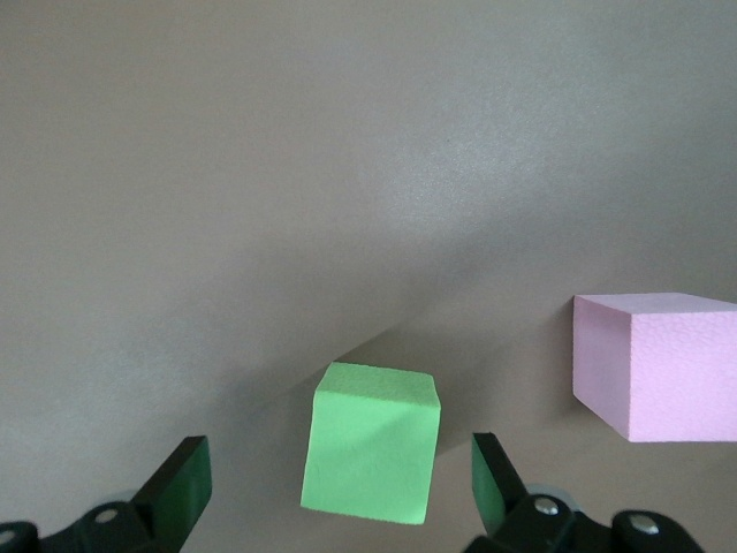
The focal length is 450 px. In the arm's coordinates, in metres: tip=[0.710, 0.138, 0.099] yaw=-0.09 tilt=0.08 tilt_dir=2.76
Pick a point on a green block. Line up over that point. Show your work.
Green block: pixel (374, 415)
Where the gripper would land: (356, 392)
Offset right in the image: about 0.010 m
Offset up in the image: about -0.009 m
Image right, in the arm's axes = (cos(yaw), sin(yaw)) = (cos(-0.09), sin(-0.09)) = (0.996, -0.090)
Image up, in the arm's axes = (-sin(yaw), cos(yaw)) = (0.090, 0.996)
Move = offset right * image right + offset up * image up = 0.010 * (0.996, -0.090) + (-0.009) * (0.090, 0.996) = (0.009, -0.010) m
New position = tip + move = (0.710, 0.138) + (0.009, -0.010) = (0.719, 0.128) m
Distance to move = sqrt(0.009^2 + (-0.010)^2) = 0.013 m
Lined up before the move (within 0.02 m)? 0.013 < 0.02, so yes
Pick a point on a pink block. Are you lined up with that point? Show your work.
Pink block: pixel (653, 354)
Where the gripper would land: (356, 392)
Offset right in the image: about 0.136 m
Offset up in the image: about 0.021 m
Image right, in the arm's axes = (cos(yaw), sin(yaw)) = (cos(-0.09), sin(-0.09)) = (0.996, -0.090)
Image up, in the arm's axes = (-sin(yaw), cos(yaw)) = (0.090, 0.996)
Move = offset right * image right + offset up * image up = 0.136 * (0.996, -0.090) + 0.021 * (0.090, 0.996) = (0.137, 0.009) m
New position = tip + move = (0.710, 0.138) + (0.137, 0.009) = (0.847, 0.147) m
Distance to move = sqrt(0.137^2 + 0.009^2) = 0.137 m
Lined up (within 0.02 m)? 0.137 >= 0.02, so no
